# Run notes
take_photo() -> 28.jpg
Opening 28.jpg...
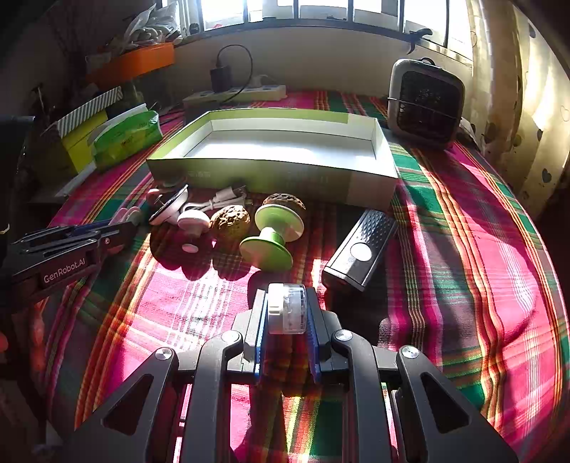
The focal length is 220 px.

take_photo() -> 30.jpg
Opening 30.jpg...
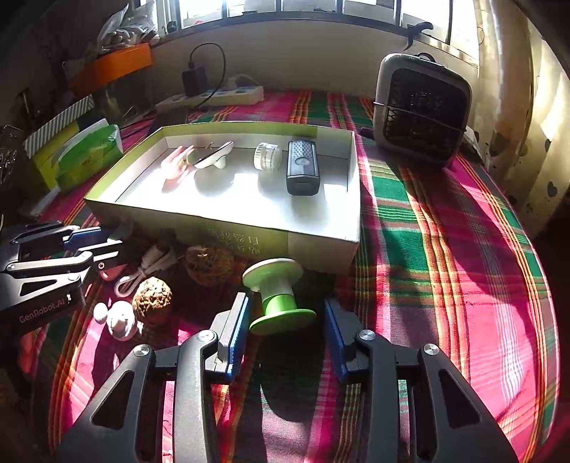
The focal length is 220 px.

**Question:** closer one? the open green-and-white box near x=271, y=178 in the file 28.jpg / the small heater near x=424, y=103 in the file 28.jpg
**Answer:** open green-and-white box

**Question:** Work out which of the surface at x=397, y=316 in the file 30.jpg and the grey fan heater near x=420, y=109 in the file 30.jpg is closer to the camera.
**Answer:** surface at x=397, y=316 in the file 30.jpg

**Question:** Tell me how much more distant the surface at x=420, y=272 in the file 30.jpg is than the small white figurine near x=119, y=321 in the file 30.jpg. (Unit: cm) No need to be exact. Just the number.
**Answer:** 4

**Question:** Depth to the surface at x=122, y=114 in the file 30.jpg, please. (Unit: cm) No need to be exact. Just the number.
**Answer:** 39

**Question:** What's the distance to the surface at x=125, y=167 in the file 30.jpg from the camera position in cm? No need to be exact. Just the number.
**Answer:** 19

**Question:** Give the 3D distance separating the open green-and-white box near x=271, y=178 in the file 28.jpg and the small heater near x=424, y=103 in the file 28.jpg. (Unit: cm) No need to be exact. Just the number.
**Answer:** 26

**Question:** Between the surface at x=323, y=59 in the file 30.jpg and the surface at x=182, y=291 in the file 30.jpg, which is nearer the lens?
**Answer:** surface at x=182, y=291 in the file 30.jpg

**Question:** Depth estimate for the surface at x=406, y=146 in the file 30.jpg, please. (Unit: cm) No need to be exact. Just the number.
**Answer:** 21

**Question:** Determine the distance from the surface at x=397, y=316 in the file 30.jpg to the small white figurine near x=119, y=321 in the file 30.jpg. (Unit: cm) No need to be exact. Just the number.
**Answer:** 17

